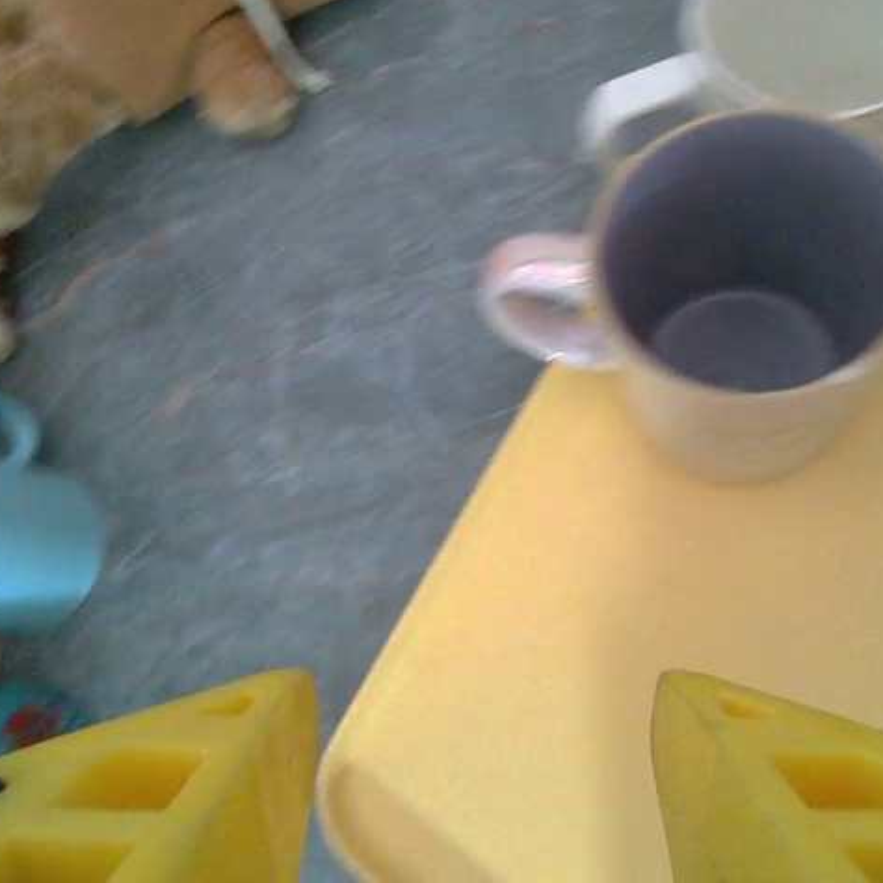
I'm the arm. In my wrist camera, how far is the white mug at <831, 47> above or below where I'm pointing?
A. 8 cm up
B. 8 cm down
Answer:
A
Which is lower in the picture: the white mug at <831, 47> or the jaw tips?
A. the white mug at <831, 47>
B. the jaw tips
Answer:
B
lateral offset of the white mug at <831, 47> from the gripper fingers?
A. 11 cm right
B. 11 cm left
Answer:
A
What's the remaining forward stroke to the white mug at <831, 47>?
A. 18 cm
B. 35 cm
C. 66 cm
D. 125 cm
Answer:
A
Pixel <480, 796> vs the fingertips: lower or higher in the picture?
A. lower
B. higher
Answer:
A
